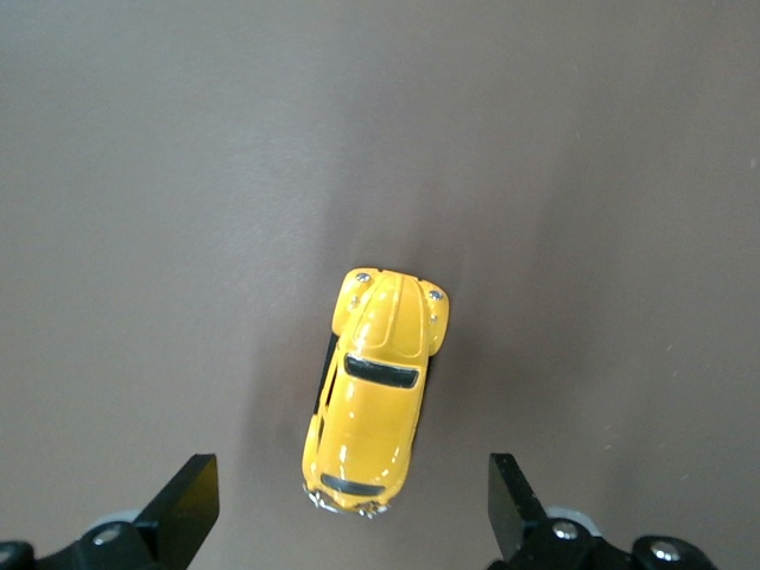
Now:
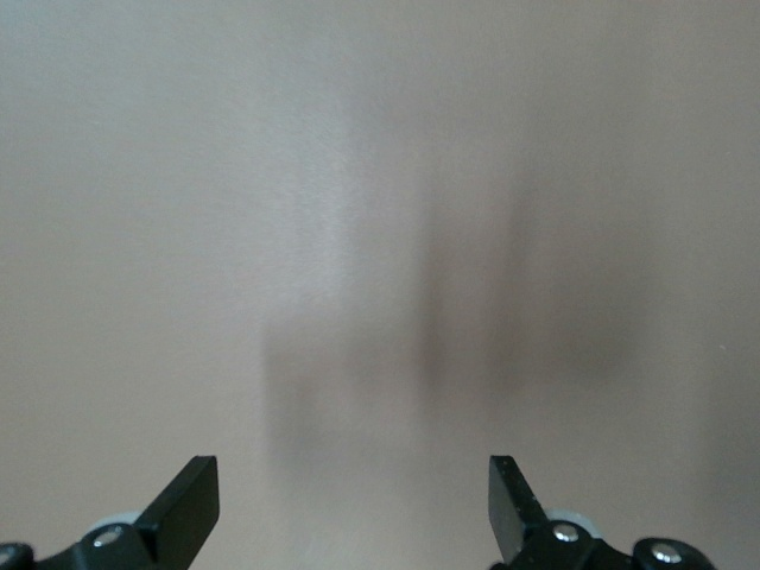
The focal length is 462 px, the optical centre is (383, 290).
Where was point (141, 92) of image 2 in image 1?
[35, 288]
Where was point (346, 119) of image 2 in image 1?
[229, 358]
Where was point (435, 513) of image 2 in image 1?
out of view
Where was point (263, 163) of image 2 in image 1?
[141, 379]
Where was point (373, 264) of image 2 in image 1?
[228, 490]
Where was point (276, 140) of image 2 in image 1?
[158, 362]
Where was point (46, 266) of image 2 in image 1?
out of view
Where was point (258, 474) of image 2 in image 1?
out of view
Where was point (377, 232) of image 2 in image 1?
[238, 463]
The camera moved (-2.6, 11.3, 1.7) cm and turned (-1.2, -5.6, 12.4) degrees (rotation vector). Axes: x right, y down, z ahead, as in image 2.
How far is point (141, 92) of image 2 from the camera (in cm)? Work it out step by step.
Same point in image 1: (35, 288)
Lens distortion: small
Corrected for the turn = (35, 288) rotated by (1.2, 5.6, -12.4) degrees = (107, 344)
Shift in y = 344 − 92 = 252 px
Pixels from centre = 344 − 290 = 54 px
Depth = (focal length × move down − pixels from centre × move ahead) ÷ shift = (462 × 11.3 − 54 × 1.7) ÷ 252 = (5220.6 − 91.8) ÷ 252 = 5128.8 ÷ 252 = 20.4 cm
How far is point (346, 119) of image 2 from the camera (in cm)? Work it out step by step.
Same point in image 1: (229, 358)
Lens distortion: small
Corrected for the turn = (229, 358) rotated by (1.2, 5.6, -12.4) degrees = (294, 372)
Shift in y = 372 − 119 = 253 px
Pixels from centre = 372 − 290 = 82 px
Depth = (focal length × move down − pixels from centre × move ahead) ÷ shift = (462 × 11.3 − 82 × 1.7) ÷ 253 = (5220.6 − 139.4) ÷ 253 = 5081.2 ÷ 253 = 20.1 cm
